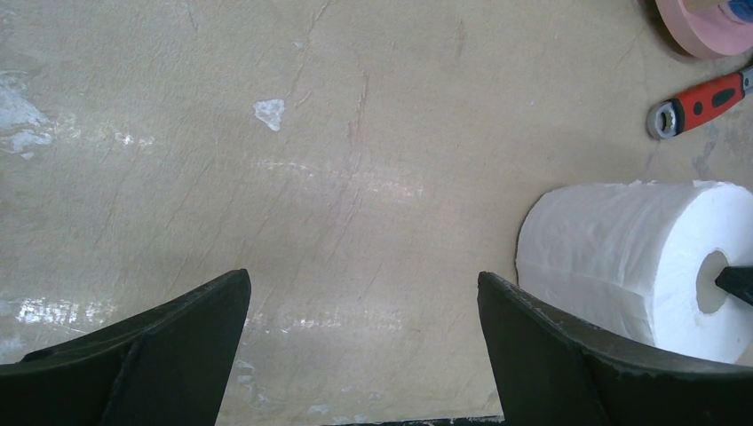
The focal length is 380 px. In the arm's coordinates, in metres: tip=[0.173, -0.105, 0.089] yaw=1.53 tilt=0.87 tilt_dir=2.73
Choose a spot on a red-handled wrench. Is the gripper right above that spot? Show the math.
Red-handled wrench: at (678, 114)
Going straight down, the gripper lands at: (310, 249)
Offset right in the picture ≈ 0.329 m
Offset up in the picture ≈ 0.109 m
Picture right, in the arm's axes = (cos(yaw), sin(yaw)) = (cos(1.53), sin(1.53)) = (0.041, 0.999)
Picture up, in the arm's axes = (-sin(yaw), cos(yaw)) = (-0.999, 0.041)
Move = offset right · picture right + offset up · picture up = 0.329 · (0.041, 0.999) + 0.109 · (-0.999, 0.041) = (-0.095, 0.333) m
Target = tip + move = (0.173, -0.105) + (-0.095, 0.333) = (0.078, 0.228) m
Distance to move = √((-0.095)² + 0.333²) = 0.346 m
Lined up (within 0.02 m)? 0.346 ≥ 0.02, so no
